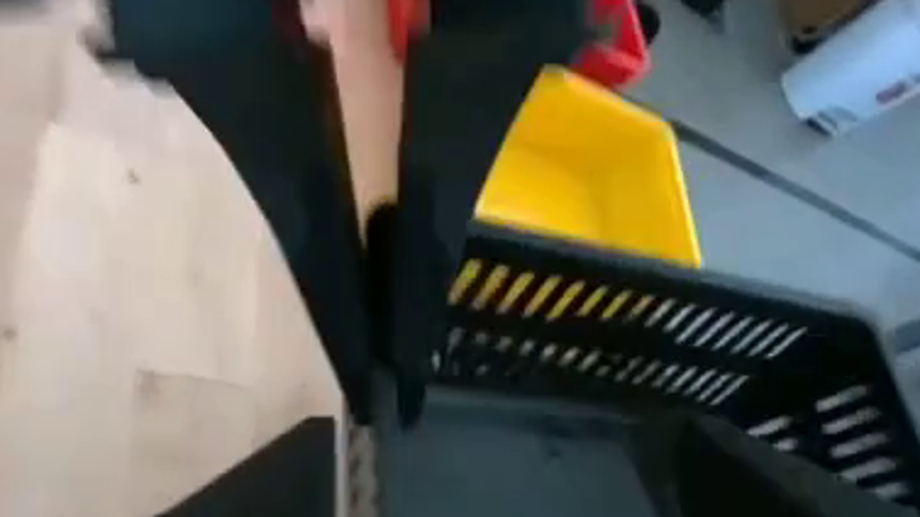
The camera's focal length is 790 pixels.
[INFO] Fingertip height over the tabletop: 202 millimeters
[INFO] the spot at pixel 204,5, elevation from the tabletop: 206 millimeters
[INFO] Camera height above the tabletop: 281 millimeters
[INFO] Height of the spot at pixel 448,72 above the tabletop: 217 millimeters
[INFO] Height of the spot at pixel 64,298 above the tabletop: 0 millimeters
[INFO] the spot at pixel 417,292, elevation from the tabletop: 188 millimeters
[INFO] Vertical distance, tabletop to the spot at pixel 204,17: 206 millimeters
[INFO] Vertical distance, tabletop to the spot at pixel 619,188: 38 millimeters
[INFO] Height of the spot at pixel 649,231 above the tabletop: 52 millimeters
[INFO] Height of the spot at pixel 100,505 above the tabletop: 0 millimeters
